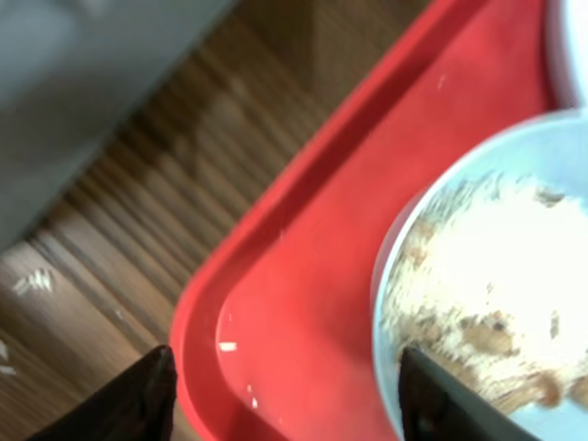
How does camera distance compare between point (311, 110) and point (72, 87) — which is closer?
point (72, 87)

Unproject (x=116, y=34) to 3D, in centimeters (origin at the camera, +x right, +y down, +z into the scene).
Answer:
(-4.9, -5.1, 10.7)

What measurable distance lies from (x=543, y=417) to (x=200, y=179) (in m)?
0.150

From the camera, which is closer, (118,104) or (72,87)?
(72,87)

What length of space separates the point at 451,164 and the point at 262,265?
8.2 cm

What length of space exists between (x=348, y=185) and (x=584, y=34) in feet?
0.346

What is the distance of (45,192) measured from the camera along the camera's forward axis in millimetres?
137

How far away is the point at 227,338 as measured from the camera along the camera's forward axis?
0.502ft

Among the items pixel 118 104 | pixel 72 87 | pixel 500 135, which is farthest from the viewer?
pixel 500 135

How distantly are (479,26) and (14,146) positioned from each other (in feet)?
0.531

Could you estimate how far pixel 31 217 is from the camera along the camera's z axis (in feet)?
0.460

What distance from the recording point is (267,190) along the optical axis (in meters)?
0.151

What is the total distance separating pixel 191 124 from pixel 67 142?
0.042 m

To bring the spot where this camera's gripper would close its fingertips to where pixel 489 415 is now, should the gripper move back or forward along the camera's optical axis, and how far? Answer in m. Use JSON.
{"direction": "back", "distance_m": 0.032}

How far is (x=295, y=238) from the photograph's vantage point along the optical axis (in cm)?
15.1

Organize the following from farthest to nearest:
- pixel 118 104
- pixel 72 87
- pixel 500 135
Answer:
pixel 500 135 > pixel 118 104 > pixel 72 87

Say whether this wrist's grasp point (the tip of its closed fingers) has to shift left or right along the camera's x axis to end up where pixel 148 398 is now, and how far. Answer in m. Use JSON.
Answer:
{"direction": "left", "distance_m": 0.026}

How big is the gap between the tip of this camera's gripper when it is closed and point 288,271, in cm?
5.9

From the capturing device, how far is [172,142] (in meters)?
0.147

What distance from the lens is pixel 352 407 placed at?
0.159 m

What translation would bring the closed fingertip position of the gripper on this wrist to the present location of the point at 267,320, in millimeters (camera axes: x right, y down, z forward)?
(-8, 4, 58)

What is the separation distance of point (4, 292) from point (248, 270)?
9.3 centimetres

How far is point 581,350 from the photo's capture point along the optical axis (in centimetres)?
14.3

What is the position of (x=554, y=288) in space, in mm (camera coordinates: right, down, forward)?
(95, 25, 146)

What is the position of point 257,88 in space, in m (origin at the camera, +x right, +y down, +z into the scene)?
(-0.014, -0.049, 0.148)

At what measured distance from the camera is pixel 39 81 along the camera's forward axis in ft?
0.318
